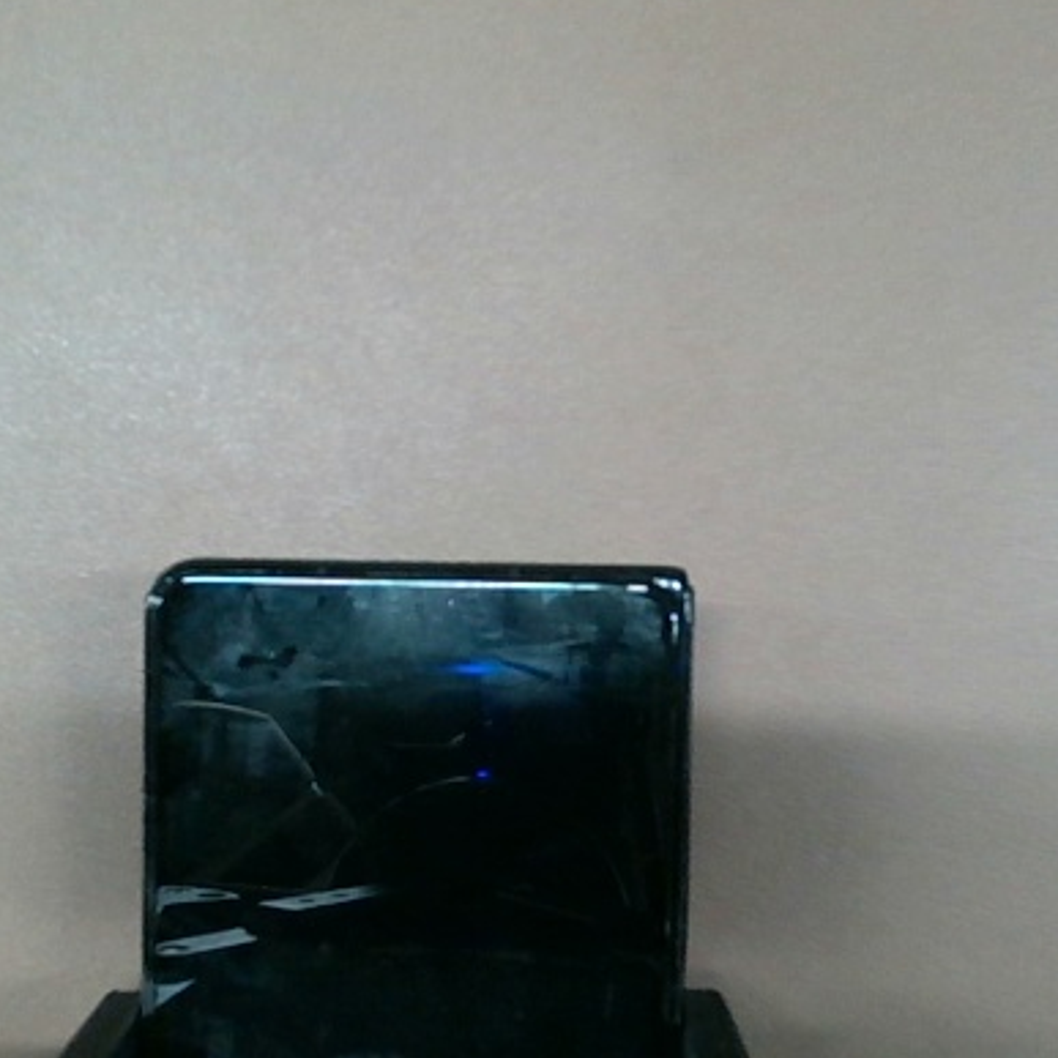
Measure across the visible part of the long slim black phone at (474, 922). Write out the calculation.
Real size ≈ 6.6 cm
Edges: (145, 917), (681, 926)
Size in the image = √((681 - 145)² + (926 - 917)²) = 536 px
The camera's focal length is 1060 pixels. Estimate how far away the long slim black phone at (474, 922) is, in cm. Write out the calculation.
Depth = focal length · real size / size in the image = 1060 · 6.6 / 536 = 13.1 cm
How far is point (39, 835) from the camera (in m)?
0.157
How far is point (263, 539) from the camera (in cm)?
15.7
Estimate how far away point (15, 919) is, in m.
0.158
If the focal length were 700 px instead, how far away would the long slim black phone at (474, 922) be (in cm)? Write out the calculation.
Depth = focal length · real size / size in the image = 700 · 6.6 / 536 = 8.6 cm
